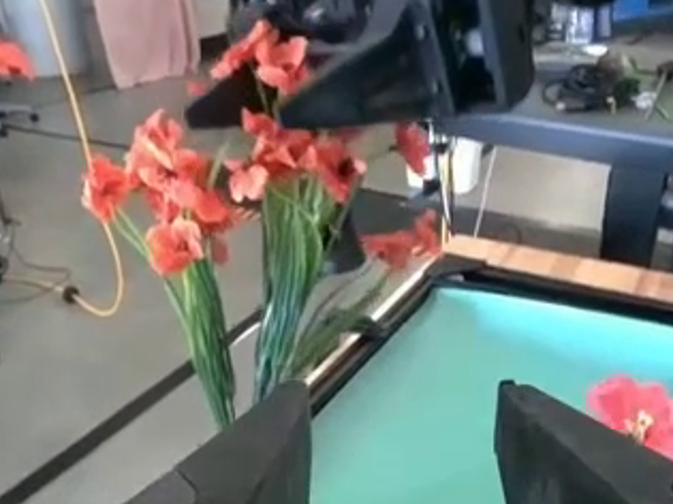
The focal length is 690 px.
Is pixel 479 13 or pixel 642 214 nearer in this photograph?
pixel 479 13

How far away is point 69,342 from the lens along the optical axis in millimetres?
2340

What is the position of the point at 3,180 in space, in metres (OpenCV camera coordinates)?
(-1.804, -0.384, 3.779)

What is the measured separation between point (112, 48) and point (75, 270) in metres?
3.02

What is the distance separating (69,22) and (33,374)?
392.2 centimetres

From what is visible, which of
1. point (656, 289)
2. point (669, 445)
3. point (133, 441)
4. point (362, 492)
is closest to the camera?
point (669, 445)

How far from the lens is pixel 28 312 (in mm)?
2529

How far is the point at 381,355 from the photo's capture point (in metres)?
0.71

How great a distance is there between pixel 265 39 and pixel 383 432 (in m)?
0.37

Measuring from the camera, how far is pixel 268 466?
74mm

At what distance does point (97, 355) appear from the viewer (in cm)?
226.5

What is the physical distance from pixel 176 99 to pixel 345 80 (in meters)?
5.02

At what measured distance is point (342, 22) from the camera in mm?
349

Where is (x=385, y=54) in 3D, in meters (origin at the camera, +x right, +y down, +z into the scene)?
(0.021, -0.082, 0.294)

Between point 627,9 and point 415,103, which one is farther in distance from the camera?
point 627,9

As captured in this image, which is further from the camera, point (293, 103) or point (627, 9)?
point (627, 9)

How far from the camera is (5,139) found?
14.478 ft

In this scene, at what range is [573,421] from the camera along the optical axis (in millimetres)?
88

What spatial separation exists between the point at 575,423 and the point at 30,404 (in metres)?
2.22

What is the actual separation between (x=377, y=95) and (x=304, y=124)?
1.47 inches

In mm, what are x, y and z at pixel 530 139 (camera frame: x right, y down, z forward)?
(286, -164, 1024)

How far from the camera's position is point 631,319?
2.547 ft

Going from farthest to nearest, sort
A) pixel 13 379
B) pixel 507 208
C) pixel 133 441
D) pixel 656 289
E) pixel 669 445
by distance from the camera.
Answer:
1. pixel 507 208
2. pixel 13 379
3. pixel 133 441
4. pixel 656 289
5. pixel 669 445
